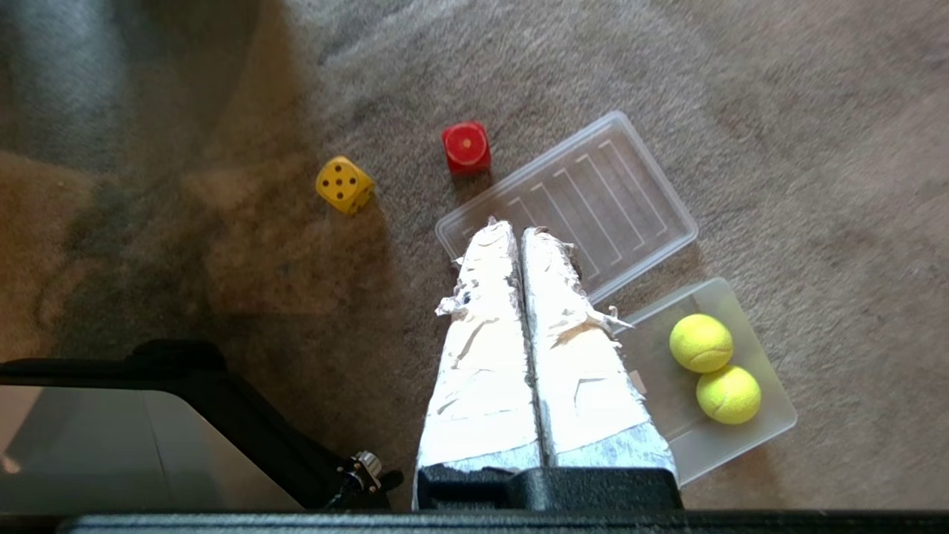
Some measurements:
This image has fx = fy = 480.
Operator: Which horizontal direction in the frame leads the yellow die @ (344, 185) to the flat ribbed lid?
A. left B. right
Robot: B
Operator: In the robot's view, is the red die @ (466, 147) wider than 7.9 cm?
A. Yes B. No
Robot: B
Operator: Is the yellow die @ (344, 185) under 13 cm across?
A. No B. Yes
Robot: B
